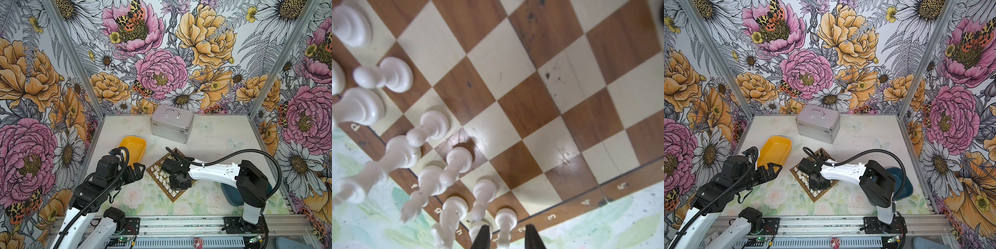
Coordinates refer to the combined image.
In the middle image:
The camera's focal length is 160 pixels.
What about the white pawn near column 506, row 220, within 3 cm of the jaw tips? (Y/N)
Y

